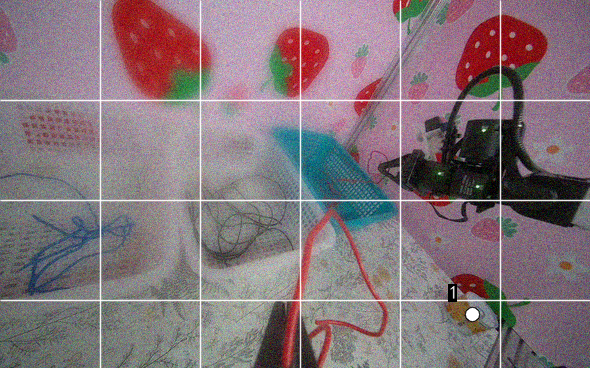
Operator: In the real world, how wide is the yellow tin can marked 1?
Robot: 9.5 cm
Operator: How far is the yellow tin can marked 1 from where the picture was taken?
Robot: 46.5 cm
